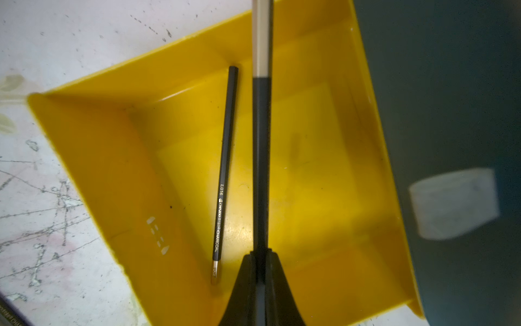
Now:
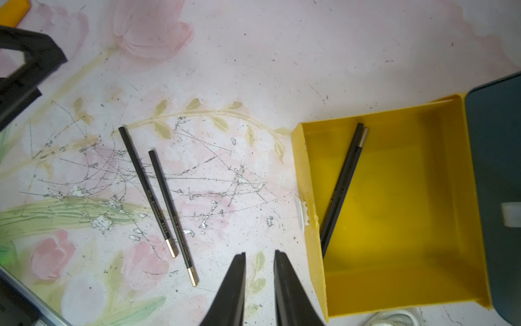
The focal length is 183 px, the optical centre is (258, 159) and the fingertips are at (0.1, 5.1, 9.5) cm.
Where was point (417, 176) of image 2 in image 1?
[330, 130]
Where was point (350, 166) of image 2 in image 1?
[229, 139]
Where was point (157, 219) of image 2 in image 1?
out of view
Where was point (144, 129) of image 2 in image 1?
out of view
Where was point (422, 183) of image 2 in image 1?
[338, 137]
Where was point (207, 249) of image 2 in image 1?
[55, 310]
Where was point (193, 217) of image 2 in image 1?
[14, 275]
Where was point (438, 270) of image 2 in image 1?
[370, 252]
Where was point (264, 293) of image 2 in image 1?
out of view
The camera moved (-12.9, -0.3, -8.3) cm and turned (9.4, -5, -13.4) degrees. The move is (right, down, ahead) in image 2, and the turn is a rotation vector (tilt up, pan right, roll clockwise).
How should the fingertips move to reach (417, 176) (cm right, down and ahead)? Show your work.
Match in image 1: (330, 130)
Lens distortion: small
Without the rotation = (330, 130) rotated by (-9.4, 5, 13.4) degrees = (350, 179)
Parallax in x = 350 - 417 = -67 px
Pixels from centre = 350 - 258 = 92 px
Depth = (focal length × move right - pixels from centre × move ahead) / parallax = (183 × (-12.9) - 92 × (-8.3)) / (-67) = (-2360.7 - (-763.6)) / (-67) = -1597.1 / (-67) = 23.8 cm
Right of the camera = (x - centre x) × depth / focal length = (417 - 258) × 23.8 / 183 = 20.7 cm
Down from the camera = (y - centre y) × depth / focal length = (176 - 159) × 23.8 / 183 = 2.2 cm
Offset = (right, down, depth) - fingertips = (20.7, 2.2, 23.8) - (0.1, 5.1, 9.5) = (20.6, -2.9, 14.3) cm
Would the fingertips close on that exact spot? no
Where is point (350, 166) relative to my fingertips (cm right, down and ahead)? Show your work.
Match in image 1: (229, 139)
Lens distortion: small
Without the rotation = (229, 139) rotated by (-9.4, 5, 13.4) degrees = (247, 165)
Parallax in x = 247 - 350 = -103 px
Pixels from centre = 247 - 258 = -11 px
Depth = (focal length × move right - pixels from centre × move ahead) / parallax = (183 × (-12.9) - (-11) × (-8.3)) / (-103) = (-2360.7 - 91.3) / (-103) = -2452 / (-103) = 23.8 cm
Right of the camera = (x - centre x) × depth / focal length = (350 - 258) × 23.8 / 183 = 12.0 cm
Down from the camera = (y - centre y) × depth / focal length = (166 - 159) × 23.8 / 183 = 0.9 cm
Offset = (right, down, depth) - fingertips = (12.0, 0.9, 23.8) - (0.1, 5.1, 9.5) = (11.9, -4.2, 14.3) cm
Would the fingertips close on that exact spot? no
